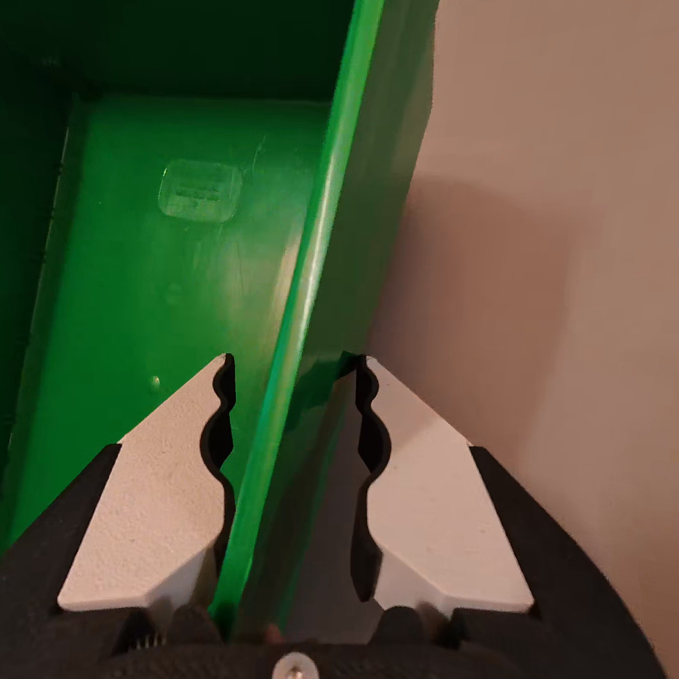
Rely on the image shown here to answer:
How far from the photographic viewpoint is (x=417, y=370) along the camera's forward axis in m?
0.19

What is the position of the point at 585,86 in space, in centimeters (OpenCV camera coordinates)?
(10.1, -10.3, 20.2)

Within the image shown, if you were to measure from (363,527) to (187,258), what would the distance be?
153 millimetres

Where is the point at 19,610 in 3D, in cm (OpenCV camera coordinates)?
(-4.7, 4.0, 5.0)

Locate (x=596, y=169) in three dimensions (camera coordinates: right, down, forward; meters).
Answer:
(0.105, -0.067, 0.194)

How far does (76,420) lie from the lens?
191mm

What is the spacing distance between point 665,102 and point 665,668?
222mm

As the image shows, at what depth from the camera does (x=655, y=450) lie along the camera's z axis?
16.9cm

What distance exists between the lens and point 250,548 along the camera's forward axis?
0.07 meters

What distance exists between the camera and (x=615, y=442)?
172 millimetres

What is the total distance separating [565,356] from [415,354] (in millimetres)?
60

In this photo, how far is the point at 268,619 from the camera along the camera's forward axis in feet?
0.35

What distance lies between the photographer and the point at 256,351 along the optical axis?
0.17 metres

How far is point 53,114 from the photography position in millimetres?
203

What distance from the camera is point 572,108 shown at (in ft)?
0.66

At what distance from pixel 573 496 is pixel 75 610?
18.0 centimetres

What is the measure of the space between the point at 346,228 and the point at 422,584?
2.67 inches
